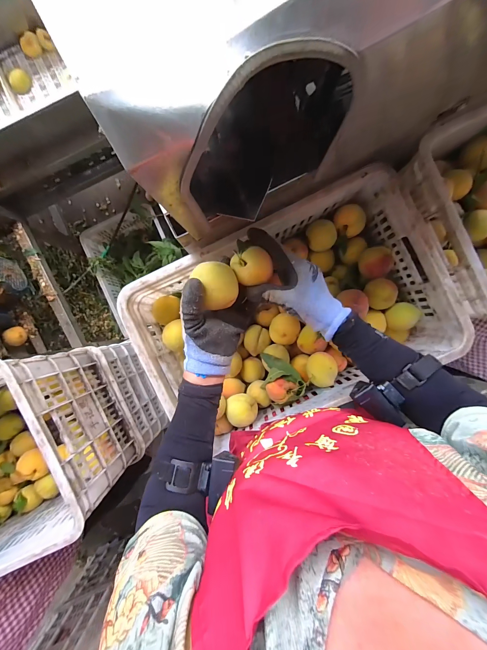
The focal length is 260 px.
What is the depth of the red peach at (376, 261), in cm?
52.7
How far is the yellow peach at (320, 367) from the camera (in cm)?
53.0
